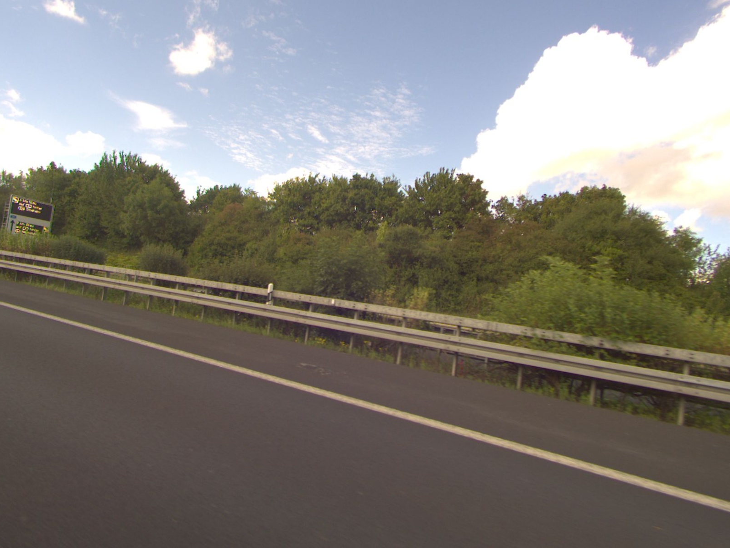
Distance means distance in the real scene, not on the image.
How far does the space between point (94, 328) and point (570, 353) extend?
31.0 feet

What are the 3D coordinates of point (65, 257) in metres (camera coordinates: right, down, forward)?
(-13.11, -0.68, 19.25)

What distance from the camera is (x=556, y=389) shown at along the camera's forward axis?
9.45 m

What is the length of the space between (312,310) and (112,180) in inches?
2173

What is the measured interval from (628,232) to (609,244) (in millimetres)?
1764

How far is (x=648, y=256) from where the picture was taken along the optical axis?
31.3 meters

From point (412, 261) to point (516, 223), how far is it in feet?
38.6

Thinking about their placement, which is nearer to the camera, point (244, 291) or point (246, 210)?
point (244, 291)

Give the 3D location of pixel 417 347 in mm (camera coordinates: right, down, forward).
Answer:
(1400, 1906, 12197)

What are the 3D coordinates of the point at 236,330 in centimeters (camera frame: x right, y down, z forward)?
(-334, 142, 1152)

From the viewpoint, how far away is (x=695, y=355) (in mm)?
8036

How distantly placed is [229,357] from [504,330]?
5457 millimetres

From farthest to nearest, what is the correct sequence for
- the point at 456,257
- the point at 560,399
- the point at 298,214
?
1. the point at 298,214
2. the point at 456,257
3. the point at 560,399

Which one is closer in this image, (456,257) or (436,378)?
(436,378)

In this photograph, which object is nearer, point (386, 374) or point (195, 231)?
point (386, 374)

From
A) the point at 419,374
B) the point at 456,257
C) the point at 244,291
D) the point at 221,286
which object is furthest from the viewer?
the point at 456,257

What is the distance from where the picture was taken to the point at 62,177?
62.4 meters

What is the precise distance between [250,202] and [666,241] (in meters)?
38.5

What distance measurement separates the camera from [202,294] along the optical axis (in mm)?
14814

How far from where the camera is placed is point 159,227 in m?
46.8

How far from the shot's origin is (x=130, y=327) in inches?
387

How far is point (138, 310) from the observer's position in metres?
13.3

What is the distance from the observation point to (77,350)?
6.71 metres
